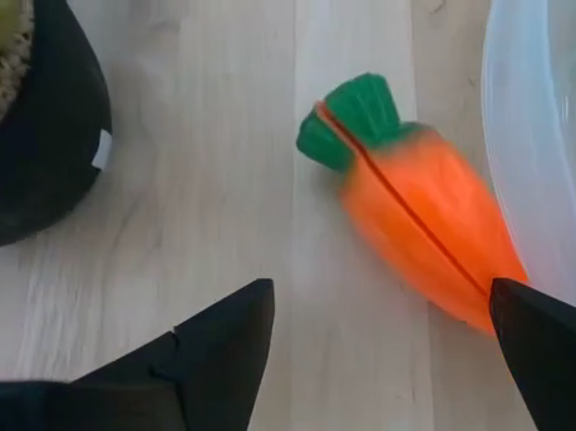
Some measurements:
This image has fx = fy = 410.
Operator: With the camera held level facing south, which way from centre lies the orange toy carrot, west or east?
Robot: west
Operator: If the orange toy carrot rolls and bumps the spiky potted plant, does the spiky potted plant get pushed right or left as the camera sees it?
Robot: left
